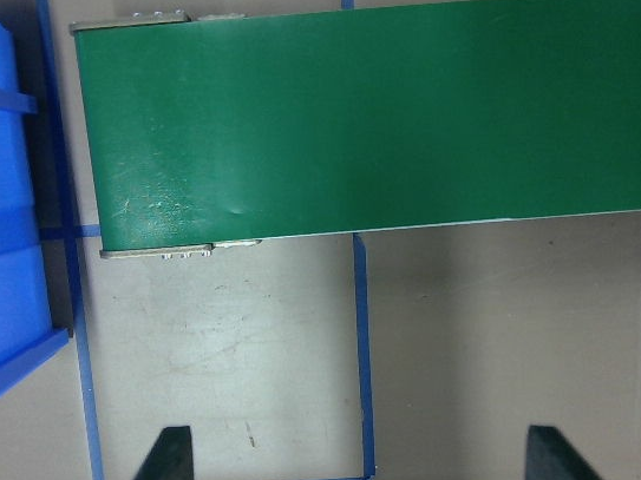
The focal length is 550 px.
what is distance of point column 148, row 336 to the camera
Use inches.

about 18.4 in

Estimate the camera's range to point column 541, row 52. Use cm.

about 37.2 cm

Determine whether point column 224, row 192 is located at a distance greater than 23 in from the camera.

nope

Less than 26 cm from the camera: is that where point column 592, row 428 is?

nope

